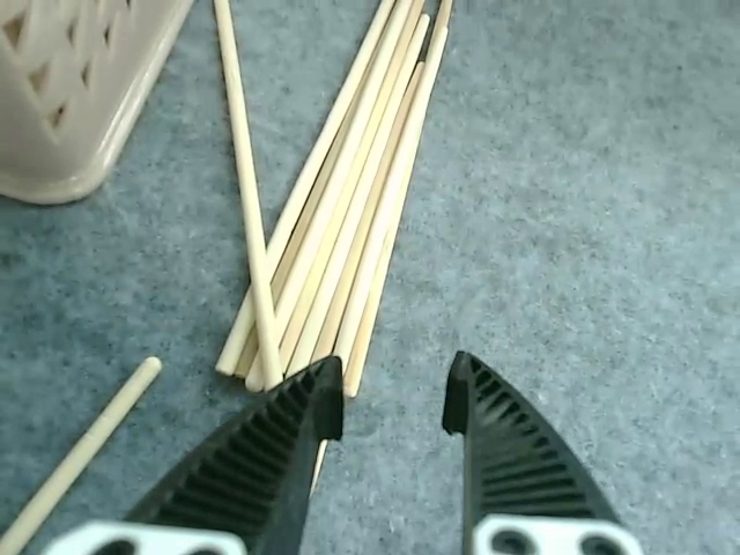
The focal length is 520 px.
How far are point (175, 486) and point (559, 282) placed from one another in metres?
0.159

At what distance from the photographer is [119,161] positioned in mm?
170

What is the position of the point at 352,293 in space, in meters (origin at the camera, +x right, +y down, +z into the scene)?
(-0.010, 0.005, 0.175)

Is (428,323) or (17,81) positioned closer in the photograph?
(17,81)

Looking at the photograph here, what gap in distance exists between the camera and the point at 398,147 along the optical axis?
0.663 ft

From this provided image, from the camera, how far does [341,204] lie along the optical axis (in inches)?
7.34

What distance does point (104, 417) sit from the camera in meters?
0.140

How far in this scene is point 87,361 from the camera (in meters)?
0.147

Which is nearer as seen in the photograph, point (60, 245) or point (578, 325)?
point (60, 245)

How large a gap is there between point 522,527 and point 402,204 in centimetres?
13.7

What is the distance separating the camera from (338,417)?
0.121 m

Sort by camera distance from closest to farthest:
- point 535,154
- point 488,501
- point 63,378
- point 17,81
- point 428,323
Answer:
point 488,501
point 17,81
point 63,378
point 428,323
point 535,154

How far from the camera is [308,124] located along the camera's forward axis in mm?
196

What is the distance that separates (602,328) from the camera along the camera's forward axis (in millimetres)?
201

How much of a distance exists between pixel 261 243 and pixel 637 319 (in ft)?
0.484

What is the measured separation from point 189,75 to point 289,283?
0.088 metres

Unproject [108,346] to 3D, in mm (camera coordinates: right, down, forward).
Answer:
(-79, 19, 150)

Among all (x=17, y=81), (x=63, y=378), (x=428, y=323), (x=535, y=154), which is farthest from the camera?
(x=535, y=154)

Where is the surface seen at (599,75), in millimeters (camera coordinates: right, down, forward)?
(105, -98, 253)

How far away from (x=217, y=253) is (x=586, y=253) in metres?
0.143

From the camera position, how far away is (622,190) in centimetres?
23.0

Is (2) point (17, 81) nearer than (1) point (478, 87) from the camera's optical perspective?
Yes

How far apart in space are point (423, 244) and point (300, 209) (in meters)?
0.047
